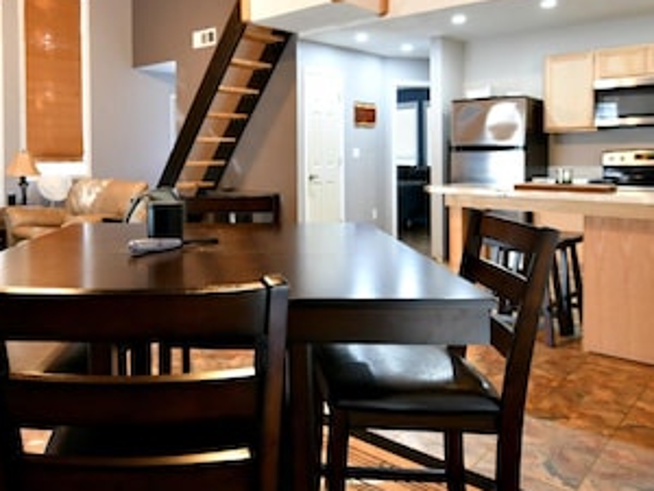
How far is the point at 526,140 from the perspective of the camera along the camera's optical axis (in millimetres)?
5635

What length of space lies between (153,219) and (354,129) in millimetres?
5588

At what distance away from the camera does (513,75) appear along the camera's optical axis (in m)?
6.04

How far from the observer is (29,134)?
6524 mm

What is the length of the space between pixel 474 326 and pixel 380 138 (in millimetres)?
6498

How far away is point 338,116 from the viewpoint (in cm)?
674

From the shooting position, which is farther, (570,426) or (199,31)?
(199,31)

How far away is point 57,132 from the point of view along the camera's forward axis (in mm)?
6836

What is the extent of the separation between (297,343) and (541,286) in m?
0.54

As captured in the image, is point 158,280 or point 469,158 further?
point 469,158

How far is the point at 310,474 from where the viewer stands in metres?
1.30

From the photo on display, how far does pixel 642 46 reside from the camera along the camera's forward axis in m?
5.21

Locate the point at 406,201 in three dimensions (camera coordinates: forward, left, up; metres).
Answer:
(8.83, -1.04, 0.65)

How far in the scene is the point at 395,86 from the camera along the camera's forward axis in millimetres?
7648

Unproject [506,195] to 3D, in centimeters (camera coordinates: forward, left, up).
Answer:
(382, -102, 32)

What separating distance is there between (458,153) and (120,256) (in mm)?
4844

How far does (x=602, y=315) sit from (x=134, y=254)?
284cm

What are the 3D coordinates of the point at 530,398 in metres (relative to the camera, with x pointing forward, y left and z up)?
(3.02, -0.86, -0.65)

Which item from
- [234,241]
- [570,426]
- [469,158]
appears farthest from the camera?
[469,158]

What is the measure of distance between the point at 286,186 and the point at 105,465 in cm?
560

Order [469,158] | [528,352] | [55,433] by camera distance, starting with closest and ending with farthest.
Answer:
[55,433] < [528,352] < [469,158]

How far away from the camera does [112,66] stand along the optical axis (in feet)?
23.9

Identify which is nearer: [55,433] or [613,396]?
[55,433]
